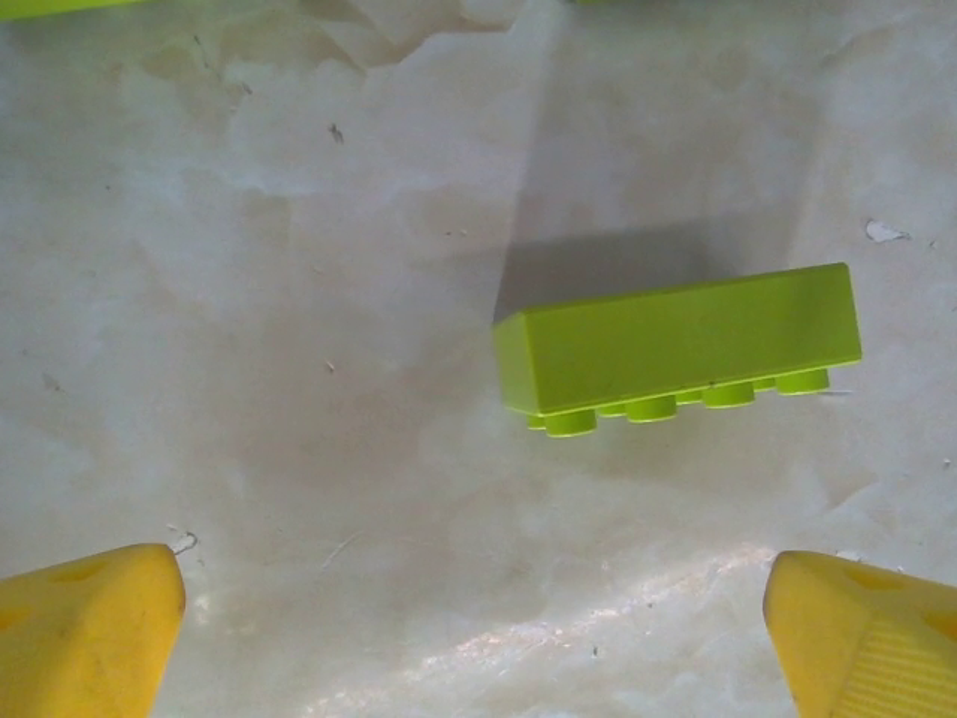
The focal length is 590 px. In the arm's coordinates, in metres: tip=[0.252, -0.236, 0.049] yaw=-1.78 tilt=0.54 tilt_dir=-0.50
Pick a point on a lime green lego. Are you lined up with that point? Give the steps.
Lime green lego: pixel (681, 352)
Where the gripper would land: (445, 528)
Offset right in the picture ≈ 0.038 m
Offset up in the picture ≈ 0.037 m
Picture right, in the arm's axes = (cos(yaw), sin(yaw)) = (cos(-1.78), sin(-1.78)) = (-0.208, -0.978)
Picture up, in the arm's axes = (-sin(yaw), cos(yaw)) = (0.978, -0.208)
Move = offset right × picture right + offset up × picture up = 0.038 × (-0.208, -0.978) + 0.037 × (0.978, -0.208) = (0.028, -0.045) m
Goal = tip + move = (0.252, -0.236) + (0.028, -0.045) = (0.280, -0.281) m
Distance to move = √(0.028² + (-0.045)²) = 0.053 m
Lined up (within 0.02 m)? 0.053 ≥ 0.02, so no
